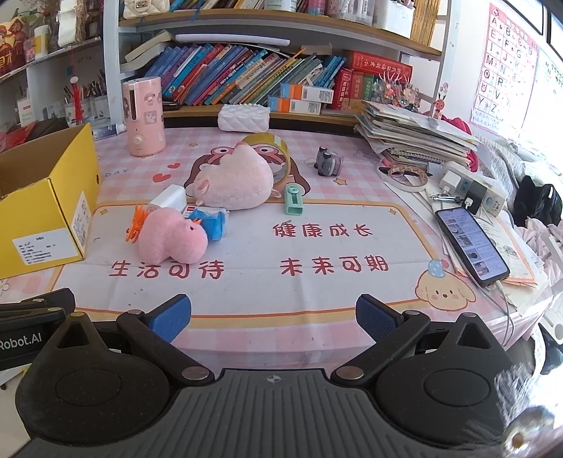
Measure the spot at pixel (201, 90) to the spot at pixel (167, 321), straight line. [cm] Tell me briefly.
Estimated: 72.3 cm.
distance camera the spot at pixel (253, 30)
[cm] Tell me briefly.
59.6 cm or so.
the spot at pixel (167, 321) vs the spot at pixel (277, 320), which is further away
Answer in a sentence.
It would be the spot at pixel (277, 320).
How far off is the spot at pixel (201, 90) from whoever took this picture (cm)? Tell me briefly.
Close to 64.9 cm.
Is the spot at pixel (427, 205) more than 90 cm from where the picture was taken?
No
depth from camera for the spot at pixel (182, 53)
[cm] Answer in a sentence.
It's 57.4 cm away.
